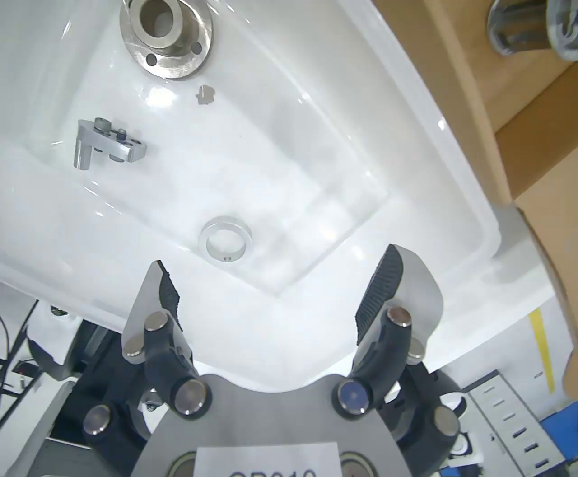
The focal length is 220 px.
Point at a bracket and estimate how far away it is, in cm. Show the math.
Pixel: (108, 144)
Edges: (75, 146), (134, 138)
Apparent size = sqrt((134 - 75)**2 + (146 - 138)**2) = 60 px
Physical size ~ 4.0 cm
Distance = focal length * physical size / apparent size = 220 * 4.0 / 60 = 14.7 cm
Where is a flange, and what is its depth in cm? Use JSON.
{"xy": [165, 34], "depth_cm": 12.4}
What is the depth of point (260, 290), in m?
0.261
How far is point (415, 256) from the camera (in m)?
0.092
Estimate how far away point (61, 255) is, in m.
0.209
